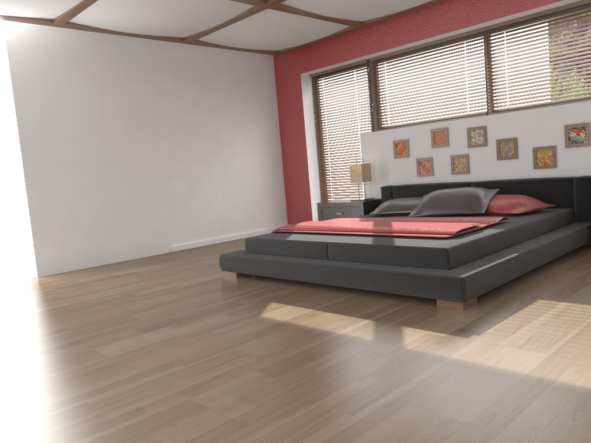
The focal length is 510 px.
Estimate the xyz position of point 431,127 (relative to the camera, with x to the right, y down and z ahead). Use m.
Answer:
(1.44, -1.00, 5.41)

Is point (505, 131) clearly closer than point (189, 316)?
No

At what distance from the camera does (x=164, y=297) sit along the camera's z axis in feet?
12.0

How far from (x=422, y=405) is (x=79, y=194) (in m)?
4.55

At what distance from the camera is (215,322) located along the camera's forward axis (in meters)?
2.92

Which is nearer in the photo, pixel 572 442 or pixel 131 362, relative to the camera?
pixel 572 442

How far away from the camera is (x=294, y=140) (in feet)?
23.1

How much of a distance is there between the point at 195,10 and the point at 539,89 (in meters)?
3.30

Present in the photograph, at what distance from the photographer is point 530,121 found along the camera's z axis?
15.4ft

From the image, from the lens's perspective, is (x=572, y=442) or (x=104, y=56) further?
(x=104, y=56)

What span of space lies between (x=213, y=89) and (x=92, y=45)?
5.04ft

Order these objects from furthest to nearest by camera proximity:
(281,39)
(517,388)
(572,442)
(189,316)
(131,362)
(281,39), (189,316), (131,362), (517,388), (572,442)

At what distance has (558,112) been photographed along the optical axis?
14.8 feet

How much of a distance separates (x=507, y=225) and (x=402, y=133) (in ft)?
7.62

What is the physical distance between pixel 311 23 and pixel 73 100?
2.60m

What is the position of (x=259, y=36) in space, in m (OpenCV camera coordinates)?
(-0.40, -2.03, 5.62)

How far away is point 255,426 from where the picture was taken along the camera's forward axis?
5.47ft

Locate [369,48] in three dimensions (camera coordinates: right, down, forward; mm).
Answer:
(865, -2016, 5969)

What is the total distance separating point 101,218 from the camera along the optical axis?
5453 mm

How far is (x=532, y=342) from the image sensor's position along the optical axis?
220cm

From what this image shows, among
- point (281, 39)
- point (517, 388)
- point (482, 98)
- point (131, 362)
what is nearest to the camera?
point (517, 388)

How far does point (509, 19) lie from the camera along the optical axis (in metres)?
4.94

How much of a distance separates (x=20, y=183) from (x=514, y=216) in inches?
180
